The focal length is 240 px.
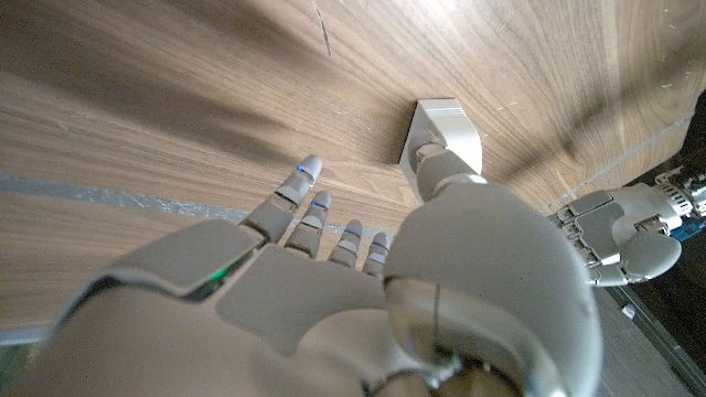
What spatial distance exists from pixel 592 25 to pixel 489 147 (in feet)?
0.451

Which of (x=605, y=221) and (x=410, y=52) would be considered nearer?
(x=410, y=52)

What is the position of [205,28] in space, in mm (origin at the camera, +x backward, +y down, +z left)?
(-150, -101, 93)

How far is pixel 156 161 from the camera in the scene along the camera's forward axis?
7.83 inches

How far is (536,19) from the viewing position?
0.214 metres

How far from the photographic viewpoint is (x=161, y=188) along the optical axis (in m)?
0.218

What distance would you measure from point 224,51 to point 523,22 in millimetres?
243

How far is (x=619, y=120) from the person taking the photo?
39.1cm

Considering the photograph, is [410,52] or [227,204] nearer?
[410,52]

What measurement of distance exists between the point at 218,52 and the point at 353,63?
94 mm

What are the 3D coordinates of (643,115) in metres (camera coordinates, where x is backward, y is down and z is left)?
(-0.402, -0.139, -0.469)

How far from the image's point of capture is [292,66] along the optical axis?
180 millimetres

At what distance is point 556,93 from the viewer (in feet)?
0.966

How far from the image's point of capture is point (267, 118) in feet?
0.665

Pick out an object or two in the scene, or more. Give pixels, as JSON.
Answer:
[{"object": "timer", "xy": [442, 135]}]

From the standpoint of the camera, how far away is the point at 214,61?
0.535 feet

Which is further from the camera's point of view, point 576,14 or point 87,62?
point 576,14

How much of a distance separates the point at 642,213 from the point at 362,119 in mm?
382
